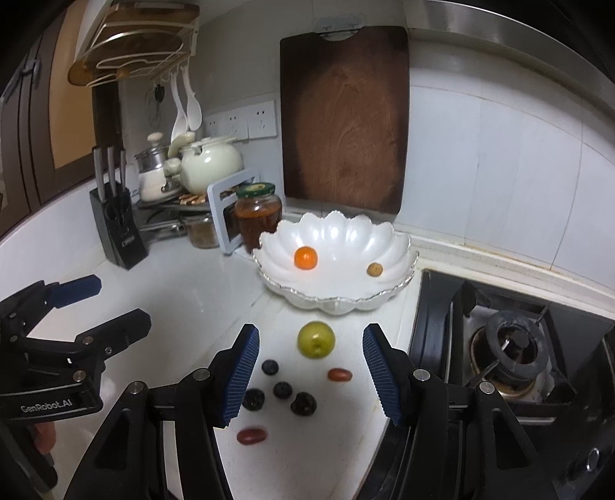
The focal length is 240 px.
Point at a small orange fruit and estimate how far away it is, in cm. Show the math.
Position in the image: (306, 257)
Edges: (293, 258), (318, 258)
Span in the image = 318 - 293 = 25 px
Actual span ≈ 4.6 cm
Depth = focal length × actual span / span in the image = 240 × 4.6 / 25 = 44.2 cm
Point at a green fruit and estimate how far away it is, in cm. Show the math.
Position in the image: (316, 339)
Edges: (296, 340), (335, 340)
Span in the image = 335 - 296 = 39 px
Actual span ≈ 4.7 cm
Depth = focal length × actual span / span in the image = 240 × 4.7 / 39 = 28.9 cm
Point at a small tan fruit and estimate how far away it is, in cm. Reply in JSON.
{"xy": [374, 269], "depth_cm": 41.2}
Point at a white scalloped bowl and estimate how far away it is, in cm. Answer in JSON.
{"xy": [396, 246], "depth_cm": 43.9}
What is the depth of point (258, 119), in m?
0.486
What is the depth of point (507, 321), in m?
0.249
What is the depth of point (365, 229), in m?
0.497
